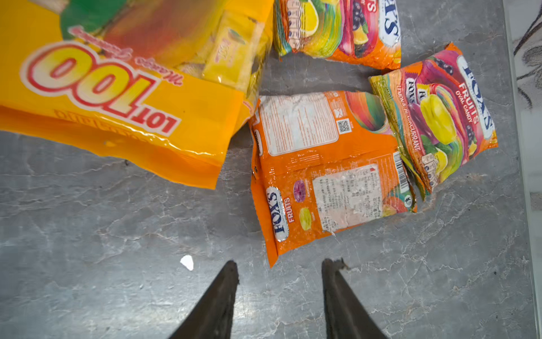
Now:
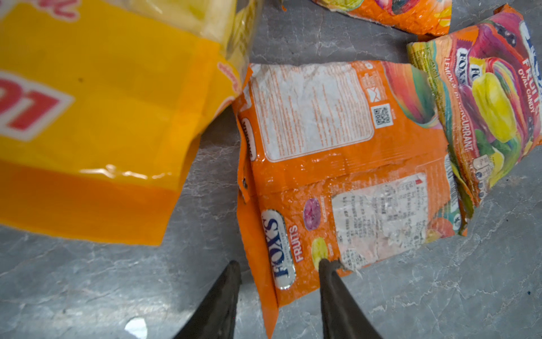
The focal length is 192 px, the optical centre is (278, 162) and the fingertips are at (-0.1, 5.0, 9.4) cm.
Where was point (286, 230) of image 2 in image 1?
[282, 200]
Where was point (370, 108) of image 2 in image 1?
[335, 121]
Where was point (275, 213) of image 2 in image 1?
[274, 189]
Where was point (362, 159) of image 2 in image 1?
[331, 154]
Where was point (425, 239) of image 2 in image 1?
[383, 212]
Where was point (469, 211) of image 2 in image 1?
[421, 195]
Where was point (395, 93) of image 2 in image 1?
[353, 111]
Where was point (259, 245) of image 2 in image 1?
[265, 211]
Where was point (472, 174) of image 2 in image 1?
[422, 167]
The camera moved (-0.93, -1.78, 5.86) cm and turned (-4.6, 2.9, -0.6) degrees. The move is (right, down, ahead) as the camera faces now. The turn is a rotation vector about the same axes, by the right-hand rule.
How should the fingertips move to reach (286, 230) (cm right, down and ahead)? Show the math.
Match in image 1: (282, 200)
Lens distortion: small
With the camera's turn undone = (282, 200) rotated by (4.6, -2.9, 0.6) degrees = (272, 184)
Shift in y = 184 - 230 = -46 px
Pixels from centre = 184 - 162 = 22 px
Depth = (focal length · move down - pixels from centre · move ahead) / shift = (192 · (-1.78) - 22 · 5.86) / (-46) = (-341.76 - 128.92) / (-46) = -470.68 / (-46) = 10.2 cm
Right of the camera ≈ 0.5 cm
Down from the camera ≈ 3.4 cm
From the fingertips = (right, down, depth) - fingertips = (0.5, 3.4, 10.2) - (-0.1, 5.0, 9.4) = (0.6, -1.6, 0.8) cm
Would the fingertips close on that exact spot? maybe
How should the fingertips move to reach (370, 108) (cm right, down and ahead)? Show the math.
Match in image 1: (335, 121)
Lens distortion: small
With the camera's turn undone = (335, 121) rotated by (4.6, -2.9, 0.6) degrees = (326, 106)
Shift in x = 326 - 370 = -44 px
Pixels from centre = 326 - 278 = 48 px
Depth = (focal length · move right - pixels from centre · move ahead) / shift = (192 · (-0.93) - 48 · 5.86) / (-44) = (-178.56 - 281.28) / (-44) = -459.84 / (-44) = 10.5 cm
Right of the camera ≈ 5.0 cm
Down from the camera ≈ -2.8 cm
From the fingertips = (right, down, depth) - fingertips = (5.0, -2.8, 10.5) - (-0.1, 5.0, 9.4) = (5.1, -7.8, 1.1) cm
Would the fingertips close on that exact spot? no
